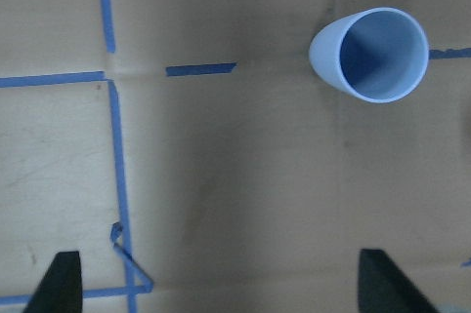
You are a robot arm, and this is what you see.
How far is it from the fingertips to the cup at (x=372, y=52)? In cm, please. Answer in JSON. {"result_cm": 34.9}
